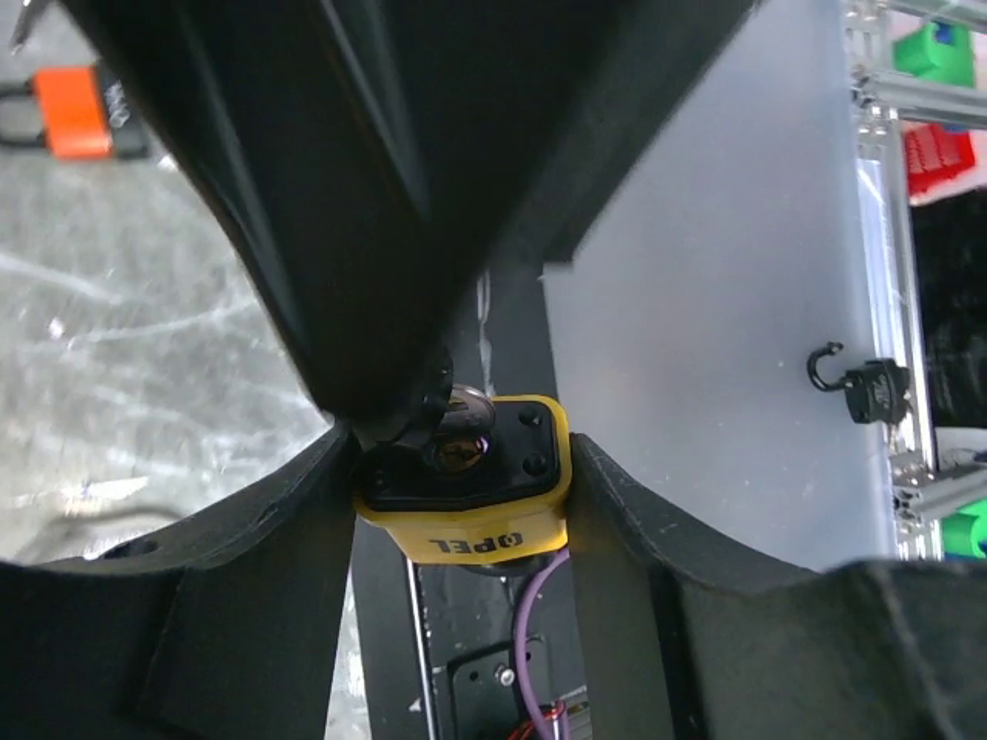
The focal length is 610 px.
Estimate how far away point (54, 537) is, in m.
0.30
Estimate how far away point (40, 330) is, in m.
0.30
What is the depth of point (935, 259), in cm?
86.5
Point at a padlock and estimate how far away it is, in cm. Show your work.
Location: (90, 122)
Edges: (74, 67), (74, 158)
Size in the image = 158 - 67 = 91 px
Real size: about 4.4 cm
Depth = focal length * real size / size in the image = 610 * 4.4 / 91 = 29.5 cm
